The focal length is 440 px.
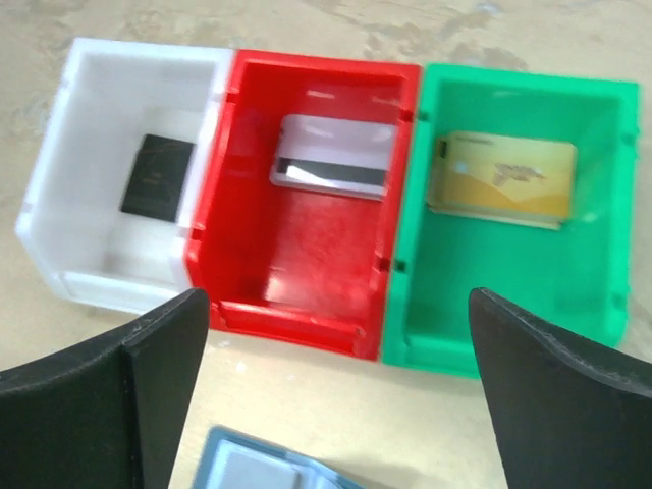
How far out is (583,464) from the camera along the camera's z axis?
3.05 inches

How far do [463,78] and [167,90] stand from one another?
0.21 m

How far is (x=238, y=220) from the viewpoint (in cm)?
30.3

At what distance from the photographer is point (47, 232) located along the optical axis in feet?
0.99

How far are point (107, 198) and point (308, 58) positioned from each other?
194mm

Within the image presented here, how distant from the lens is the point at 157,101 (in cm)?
35.5

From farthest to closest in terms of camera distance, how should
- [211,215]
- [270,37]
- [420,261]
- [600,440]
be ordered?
[270,37]
[420,261]
[211,215]
[600,440]

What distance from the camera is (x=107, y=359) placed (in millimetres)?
88

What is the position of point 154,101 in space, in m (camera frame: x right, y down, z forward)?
(-0.135, -0.113, 0.355)

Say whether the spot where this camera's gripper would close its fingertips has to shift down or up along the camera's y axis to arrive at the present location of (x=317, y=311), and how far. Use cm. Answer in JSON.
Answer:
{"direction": "down", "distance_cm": 3.1}

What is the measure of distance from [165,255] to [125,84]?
0.13 metres

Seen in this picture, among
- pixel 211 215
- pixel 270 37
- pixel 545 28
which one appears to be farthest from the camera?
pixel 270 37

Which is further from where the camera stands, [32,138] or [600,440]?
[32,138]

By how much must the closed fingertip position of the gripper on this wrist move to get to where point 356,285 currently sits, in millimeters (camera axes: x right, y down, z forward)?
(18, 12, 169)

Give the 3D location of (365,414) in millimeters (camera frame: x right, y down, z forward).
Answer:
(27, 117, 303)

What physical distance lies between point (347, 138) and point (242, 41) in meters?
0.14

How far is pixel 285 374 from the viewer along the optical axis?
31.9cm

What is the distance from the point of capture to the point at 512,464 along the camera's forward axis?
0.360 ft

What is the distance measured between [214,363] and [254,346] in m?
0.03

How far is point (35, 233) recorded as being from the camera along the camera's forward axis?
292 mm

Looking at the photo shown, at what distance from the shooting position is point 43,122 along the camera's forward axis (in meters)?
0.40

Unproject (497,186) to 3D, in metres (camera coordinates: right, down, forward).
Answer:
(0.119, -0.040, 0.302)

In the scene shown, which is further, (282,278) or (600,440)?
(282,278)

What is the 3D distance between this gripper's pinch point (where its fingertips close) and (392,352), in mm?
133

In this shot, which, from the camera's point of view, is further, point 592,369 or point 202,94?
point 202,94

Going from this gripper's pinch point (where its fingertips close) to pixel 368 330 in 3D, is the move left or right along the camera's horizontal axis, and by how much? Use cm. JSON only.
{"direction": "right", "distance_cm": 2.1}
